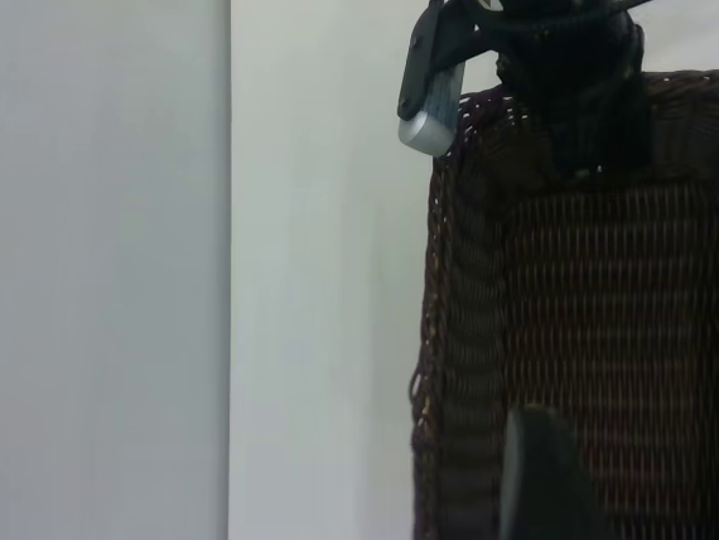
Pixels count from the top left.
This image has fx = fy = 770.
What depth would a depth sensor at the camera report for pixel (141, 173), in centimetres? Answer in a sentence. The depth of pixel (141, 173) is 65.1cm.
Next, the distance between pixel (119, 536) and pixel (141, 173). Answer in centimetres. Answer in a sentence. Going straight from pixel (119, 536) to pixel (141, 173) covers 29.1cm.
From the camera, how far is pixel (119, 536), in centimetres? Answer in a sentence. Looking through the camera, pixel (119, 536) is about 60.6cm away.
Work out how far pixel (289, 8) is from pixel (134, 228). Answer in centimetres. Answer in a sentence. From pixel (289, 8) to pixel (134, 228) it is 24.5cm.
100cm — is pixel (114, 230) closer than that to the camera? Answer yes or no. Yes.
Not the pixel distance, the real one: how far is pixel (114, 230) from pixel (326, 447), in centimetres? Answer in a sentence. The direct distance between pixel (114, 230) and pixel (326, 447) works out to 24.4cm.
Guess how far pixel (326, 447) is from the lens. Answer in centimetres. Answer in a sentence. From where the picture was taken, pixel (326, 447) is about 62.7cm away.
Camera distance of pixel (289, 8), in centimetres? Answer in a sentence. Relative to the camera, pixel (289, 8) sits at a depth of 70.4cm.
